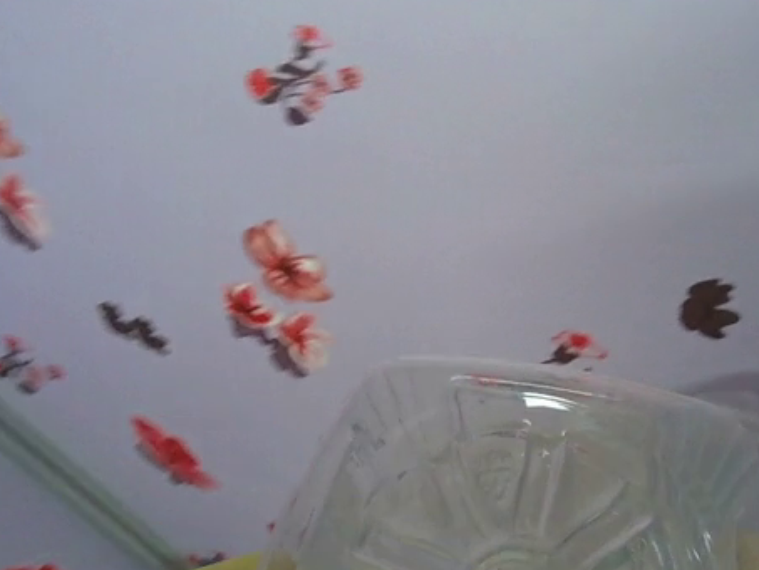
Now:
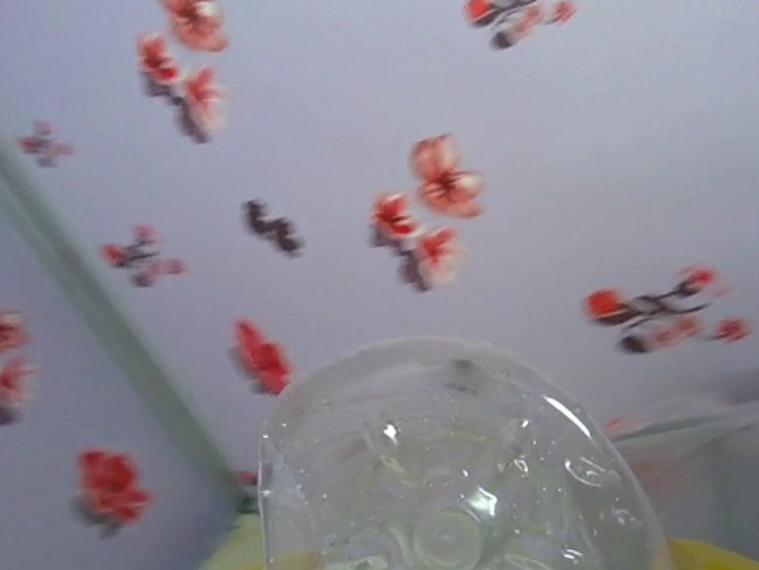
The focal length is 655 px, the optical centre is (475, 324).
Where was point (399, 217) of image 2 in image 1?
[253, 306]
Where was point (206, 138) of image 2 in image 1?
[37, 245]
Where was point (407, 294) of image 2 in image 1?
[287, 380]
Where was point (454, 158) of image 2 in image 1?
[288, 243]
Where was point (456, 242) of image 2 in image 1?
[316, 326]
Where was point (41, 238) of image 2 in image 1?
out of view
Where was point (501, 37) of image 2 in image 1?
[295, 112]
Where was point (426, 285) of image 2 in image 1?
[302, 371]
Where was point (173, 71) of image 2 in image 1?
out of view
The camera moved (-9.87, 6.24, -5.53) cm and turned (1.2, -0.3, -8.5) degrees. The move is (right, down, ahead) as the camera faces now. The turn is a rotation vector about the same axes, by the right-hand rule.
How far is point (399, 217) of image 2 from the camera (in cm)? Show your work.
Same point in image 1: (253, 306)
Lens distortion: small
Without the rotation = (253, 306) rotated by (-1.2, 0.3, 8.5) degrees = (261, 287)
Disparity in x = 261 - 399 = -138 px
Pixels from centre = 261 - 475 = -214 px
Depth = (focal length * move right - pixels from centre * move ahead) / disparity = (655 * (-9.87) - (-214) * (-5.53)) / (-138) = (-6464.85 - 1183.42) / (-138) = -7648.27 / (-138) = 55.4 cm
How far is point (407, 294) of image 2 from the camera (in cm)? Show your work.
Same point in image 1: (287, 380)
Lens distortion: small
Without the rotation = (287, 380) rotated by (-1.2, 0.3, 8.5) degrees = (283, 366)
Disparity in x = 283 - 407 = -124 px
Pixels from centre = 283 - 475 = -192 px
Depth = (focal length * move right - pixels from centre * move ahead) / disparity = (655 * (-9.87) - (-192) * (-5.53)) / (-124) = (-6464.85 - 1061.76) / (-124) = -7526.61 / (-124) = 60.7 cm
